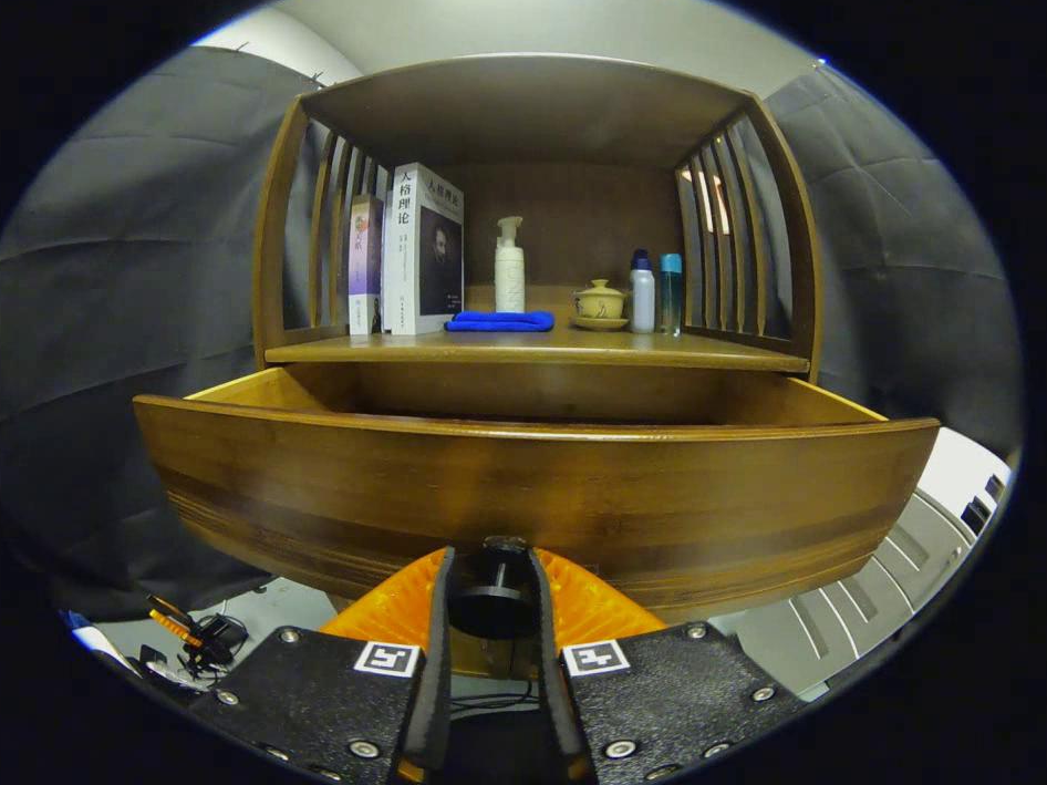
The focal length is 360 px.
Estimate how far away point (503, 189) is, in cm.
55.2
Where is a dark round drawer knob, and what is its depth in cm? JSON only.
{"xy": [490, 608], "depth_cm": 10.7}
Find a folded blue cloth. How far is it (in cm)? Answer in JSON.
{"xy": [500, 320], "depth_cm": 47.1}
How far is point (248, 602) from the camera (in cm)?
84.8
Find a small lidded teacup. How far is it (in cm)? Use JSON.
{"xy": [600, 303], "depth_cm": 46.9}
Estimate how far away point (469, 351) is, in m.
0.287
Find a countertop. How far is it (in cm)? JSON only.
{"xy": [723, 353], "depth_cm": 26.2}
